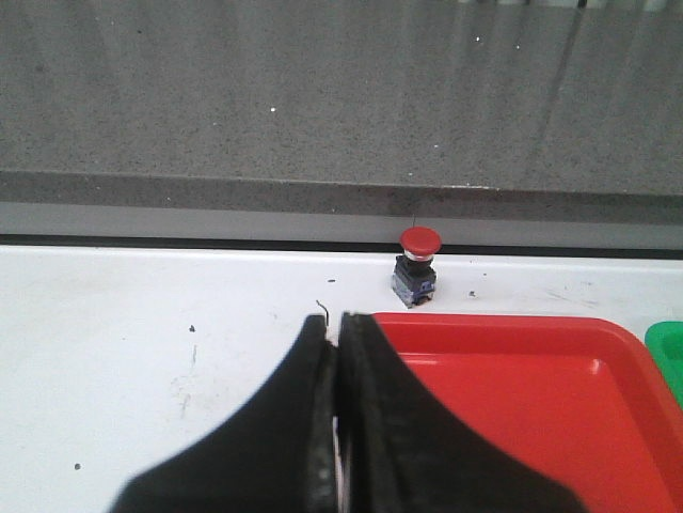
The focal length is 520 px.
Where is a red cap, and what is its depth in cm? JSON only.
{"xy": [421, 241], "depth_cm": 49.1}
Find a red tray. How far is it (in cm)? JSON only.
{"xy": [568, 392], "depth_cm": 45.3}
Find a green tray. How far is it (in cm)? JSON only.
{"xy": [665, 336], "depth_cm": 47.0}
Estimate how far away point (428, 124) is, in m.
0.626
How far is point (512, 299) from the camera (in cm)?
54.0
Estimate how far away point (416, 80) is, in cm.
72.5
